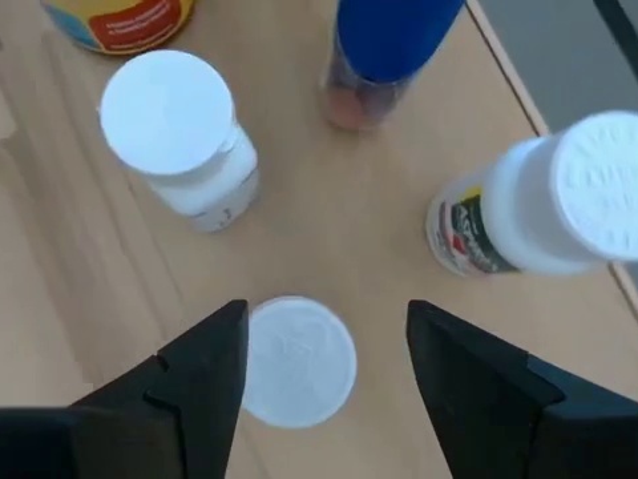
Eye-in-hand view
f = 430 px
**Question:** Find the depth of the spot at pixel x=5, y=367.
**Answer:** Approx. 23 cm

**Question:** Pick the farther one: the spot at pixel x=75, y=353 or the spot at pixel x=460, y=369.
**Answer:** The spot at pixel x=75, y=353

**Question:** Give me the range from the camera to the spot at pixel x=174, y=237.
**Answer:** Approx. 21 cm

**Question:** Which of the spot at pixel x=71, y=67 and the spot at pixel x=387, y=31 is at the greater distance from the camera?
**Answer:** The spot at pixel x=71, y=67

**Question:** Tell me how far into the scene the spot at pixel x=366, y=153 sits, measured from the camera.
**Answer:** Approx. 22 cm

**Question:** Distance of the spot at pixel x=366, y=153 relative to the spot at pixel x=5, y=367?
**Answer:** Approx. 23 cm

